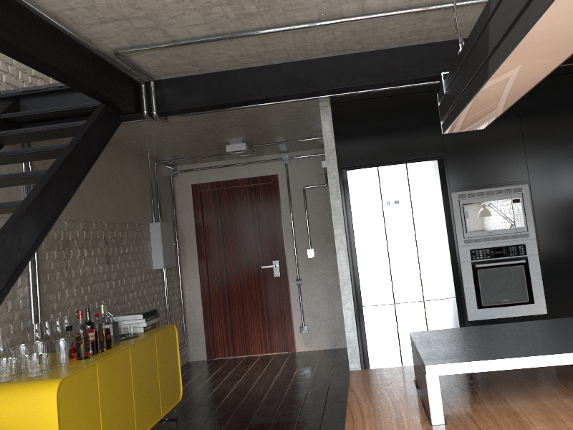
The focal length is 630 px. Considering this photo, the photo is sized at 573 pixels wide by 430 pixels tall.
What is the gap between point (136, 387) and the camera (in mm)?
4544

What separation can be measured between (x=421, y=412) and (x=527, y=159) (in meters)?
3.15

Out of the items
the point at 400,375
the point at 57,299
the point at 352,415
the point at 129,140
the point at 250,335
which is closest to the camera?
the point at 352,415

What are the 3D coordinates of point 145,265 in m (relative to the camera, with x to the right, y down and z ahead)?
(-1.51, 0.54, 6.88)

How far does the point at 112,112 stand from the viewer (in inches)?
152

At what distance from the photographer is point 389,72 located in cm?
384

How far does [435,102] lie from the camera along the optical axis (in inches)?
195

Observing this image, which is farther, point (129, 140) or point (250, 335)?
point (250, 335)

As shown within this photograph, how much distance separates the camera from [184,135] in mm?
6057

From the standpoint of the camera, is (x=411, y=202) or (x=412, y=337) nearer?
(x=412, y=337)

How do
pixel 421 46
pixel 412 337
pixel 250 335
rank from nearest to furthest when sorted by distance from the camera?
1. pixel 412 337
2. pixel 421 46
3. pixel 250 335

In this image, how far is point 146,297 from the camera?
6829 mm

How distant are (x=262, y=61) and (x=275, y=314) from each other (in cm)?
475

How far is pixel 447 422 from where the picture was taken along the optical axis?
211 centimetres

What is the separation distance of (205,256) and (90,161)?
4.75 metres

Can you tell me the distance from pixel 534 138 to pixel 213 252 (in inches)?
177

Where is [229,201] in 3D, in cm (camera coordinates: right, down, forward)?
(-73, -17, 817)

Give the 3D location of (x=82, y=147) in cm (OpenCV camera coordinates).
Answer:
(-109, -36, 337)

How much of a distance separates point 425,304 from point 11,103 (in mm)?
3269

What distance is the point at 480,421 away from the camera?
208cm

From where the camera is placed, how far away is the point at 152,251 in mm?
7116

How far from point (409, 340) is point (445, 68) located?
2.15 metres

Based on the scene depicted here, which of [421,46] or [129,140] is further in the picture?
[129,140]
